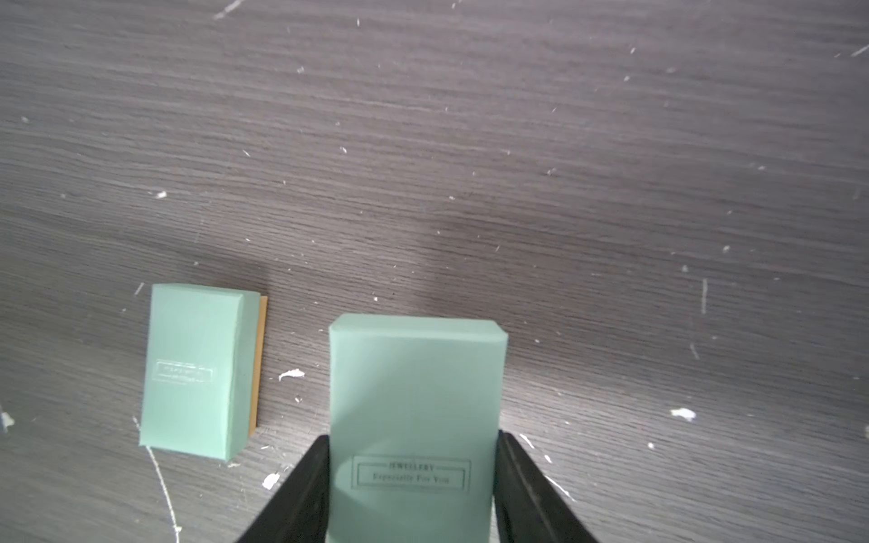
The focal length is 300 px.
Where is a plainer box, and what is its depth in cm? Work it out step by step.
Position in the image: (417, 370)
Edge pixels: (330, 428), (497, 430)
Apparent size = sqrt((497 - 330)**2 + (430 - 428)**2) = 167 px
Actual size ~ 4.6 cm
Depth = focal length * actual size / apparent size = 300 * 4.6 / 167 = 8.3 cm
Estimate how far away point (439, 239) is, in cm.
17.1
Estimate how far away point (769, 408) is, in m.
0.15
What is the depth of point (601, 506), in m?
0.16
